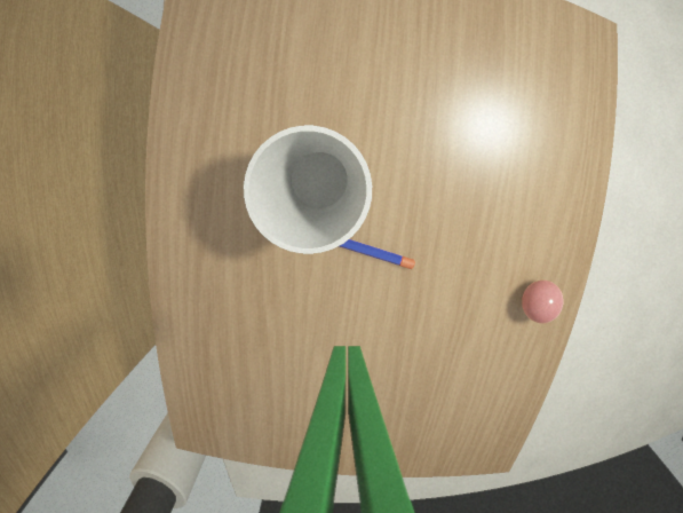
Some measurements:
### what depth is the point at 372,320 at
Roughly 31.9 cm from the viewpoint.

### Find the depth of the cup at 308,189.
Somewhere near 28.4 cm.

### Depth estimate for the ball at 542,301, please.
Its depth is about 27.4 cm.

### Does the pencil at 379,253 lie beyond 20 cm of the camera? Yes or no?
yes

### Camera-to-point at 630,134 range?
Looks like 26.4 cm.

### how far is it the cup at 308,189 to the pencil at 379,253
approx 7.8 cm

